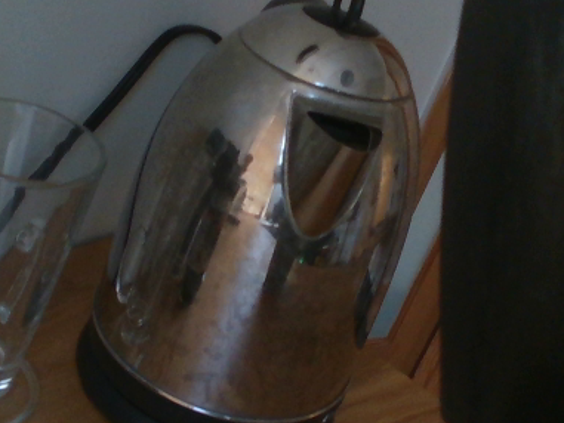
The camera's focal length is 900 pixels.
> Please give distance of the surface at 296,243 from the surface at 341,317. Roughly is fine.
0.05 meters
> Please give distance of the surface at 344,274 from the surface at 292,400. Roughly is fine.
0.07 meters
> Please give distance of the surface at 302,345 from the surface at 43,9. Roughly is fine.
0.20 meters
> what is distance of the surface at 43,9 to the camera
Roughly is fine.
0.43 meters
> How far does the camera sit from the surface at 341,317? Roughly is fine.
0.42 meters
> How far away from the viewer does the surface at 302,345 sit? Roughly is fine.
0.41 meters
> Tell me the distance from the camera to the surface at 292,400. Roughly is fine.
0.43 meters
